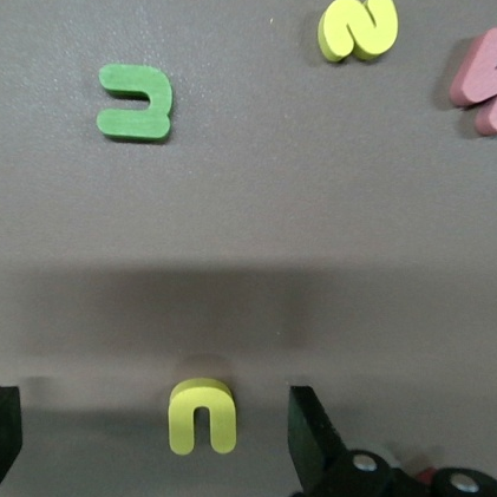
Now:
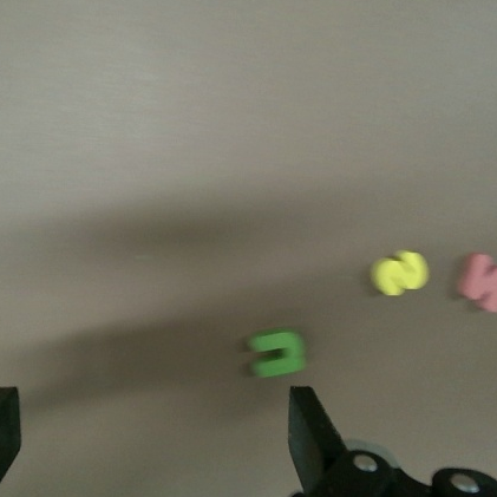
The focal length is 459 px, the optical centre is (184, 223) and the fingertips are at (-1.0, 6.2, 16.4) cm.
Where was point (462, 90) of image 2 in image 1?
out of view
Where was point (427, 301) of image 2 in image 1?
[395, 95]
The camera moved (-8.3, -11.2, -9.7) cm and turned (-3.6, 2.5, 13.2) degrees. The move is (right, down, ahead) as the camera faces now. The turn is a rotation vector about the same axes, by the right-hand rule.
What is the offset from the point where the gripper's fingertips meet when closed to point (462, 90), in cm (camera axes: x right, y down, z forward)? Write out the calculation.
Same point in image 1: out of view, so can't triangulate
Estimated depth ≈ 23.9 cm
Right of the camera = (x - centre x) × depth / focal length = (462 - 184) × 23.9 / 459 = 14.5 cm
Down from the camera = (y - centre y) × depth / focal length = (90 - 223) × 23.9 / 459 = -6.9 cm
Offset = (right, down, depth) - fingertips = (14.5, -6.9, 23.9) - (-1.0, 6.2, 16.4) = (15.5, -13.1, 7.5) cm
If I closed now, would that point be between the fingertips? no
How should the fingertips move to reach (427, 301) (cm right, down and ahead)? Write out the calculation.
Same point in image 1: (395, 95)
Lens distortion: small
With the camera's turn undone = (395, 95) rotated by (3.6, -2.5, -13.2) degrees = (338, 23)
Disparity in y = 23 - 301 = -278 px
Pixels from centre = 23 - 223 = -200 px
Depth = (focal length × move down - pixels from centre × move ahead) / disparity = (459 × (-11.2) - (-200) × (-9.7)) / (-278) = (-5140.8 - 1940) / (-278) = -7080.8 / (-278) = 25.5 cm
Right of the camera ≈ 13.7 cm
Down from the camera ≈ 4.4 cm
Offset = (right, down, depth) - fingertips = (13.7, 4.4, 25.5) - (-1.0, 6.2, 16.4) = (14.7, -1.8, 9.1) cm
If I closed now, would that point be between the fingertips? no
